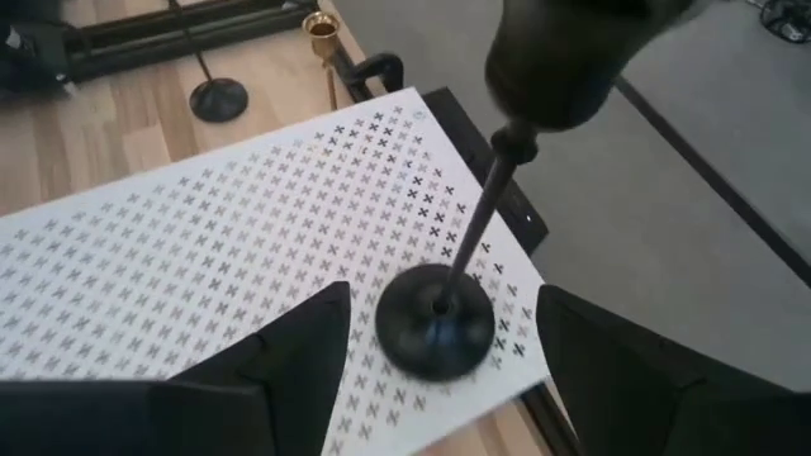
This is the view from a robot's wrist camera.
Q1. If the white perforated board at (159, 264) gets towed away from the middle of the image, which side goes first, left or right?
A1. left

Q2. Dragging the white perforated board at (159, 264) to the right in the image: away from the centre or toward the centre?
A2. toward the centre

